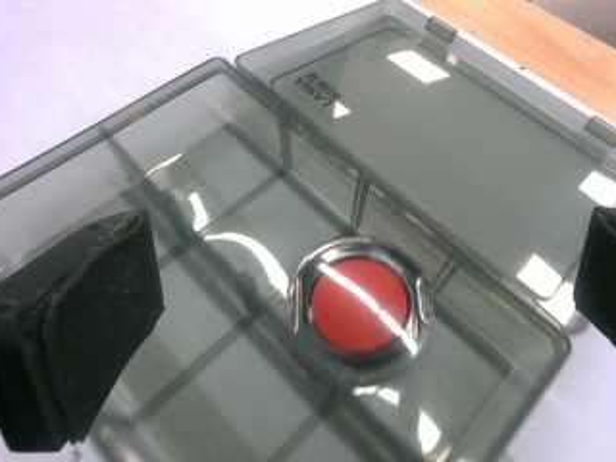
Seen from the camera, the spot at pixel <436, 112> lies at a depth of 24 centimetres.
For the spot at pixel <482, 91> versus the spot at pixel <8, 237>, the deeper object is the spot at pixel <482, 91>.
The spot at pixel <291, 326> is at a depth of 18 centimetres.
For the spot at pixel <266, 178> versus the spot at pixel <251, 405>, closer to the camera is the spot at pixel <251, 405>.
The z-distance from the camera to the spot at pixel <282, 205> is 21 centimetres.
Going straight from the spot at pixel <291, 326> to the spot at pixel <436, 112> covers 15 centimetres.
